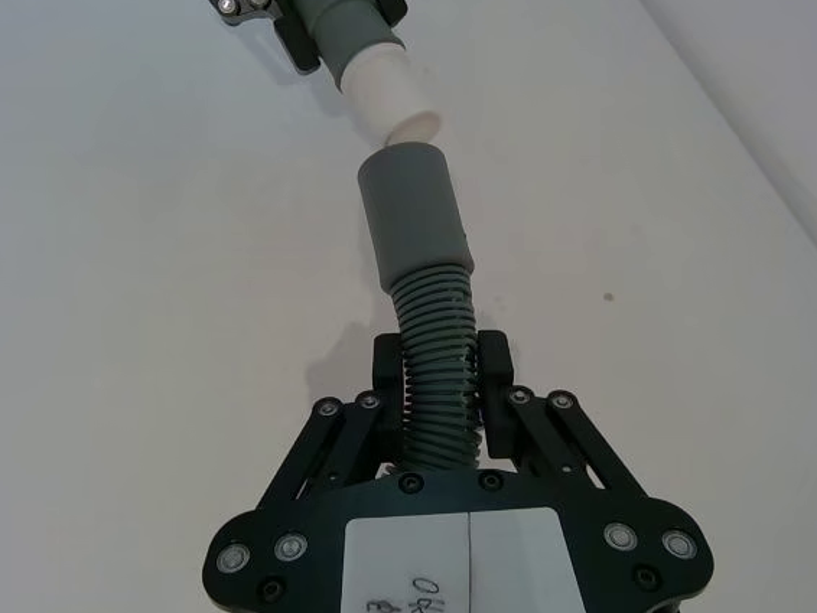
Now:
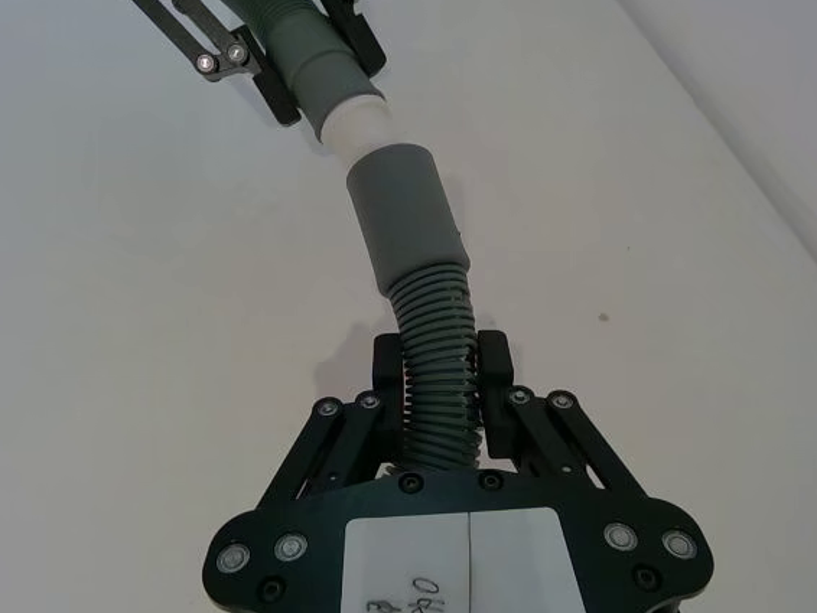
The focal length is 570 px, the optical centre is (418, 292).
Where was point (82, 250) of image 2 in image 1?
[84, 218]
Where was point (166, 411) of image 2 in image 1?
[168, 382]
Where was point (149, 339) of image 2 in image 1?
[151, 309]
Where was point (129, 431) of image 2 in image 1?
[130, 402]
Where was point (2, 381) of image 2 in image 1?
[1, 348]
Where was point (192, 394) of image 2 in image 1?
[194, 365]
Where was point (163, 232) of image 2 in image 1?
[167, 203]
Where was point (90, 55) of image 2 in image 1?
[93, 21]
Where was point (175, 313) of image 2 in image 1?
[178, 284]
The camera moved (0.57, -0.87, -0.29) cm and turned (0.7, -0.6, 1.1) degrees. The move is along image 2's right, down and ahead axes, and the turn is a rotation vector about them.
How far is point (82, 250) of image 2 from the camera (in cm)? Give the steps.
In image 1: (84, 218)
Lens distortion: small
Corrected for the turn = (84, 218) rotated by (-0.7, 0.6, -1.1) degrees = (91, 232)
Parallax in y = 232 - 250 = -18 px
Pixels from centre = 232 - 292 = -60 px
Depth = (focal length × move down - pixels from centre × move ahead) / parallax = (570 × (-0.87) - (-60) × (-0.29)) / (-18) = (-495.9 - 17.4) / (-18) = -513.3 / (-18) = 28.5 cm
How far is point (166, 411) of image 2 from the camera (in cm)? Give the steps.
In image 1: (168, 382)
Lens distortion: small
Corrected for the turn = (168, 382) rotated by (-0.7, 0.6, -1.1) degrees = (176, 393)
Parallax in y = 393 - 411 = -18 px
Pixels from centre = 393 - 292 = 101 px
Depth = (focal length × move down - pixels from centre × move ahead) / parallax = (570 × (-0.87) - 101 × (-0.29)) / (-18) = (-495.9 - (-29.29)) / (-18) = -466.61 / (-18) = 25.9 cm
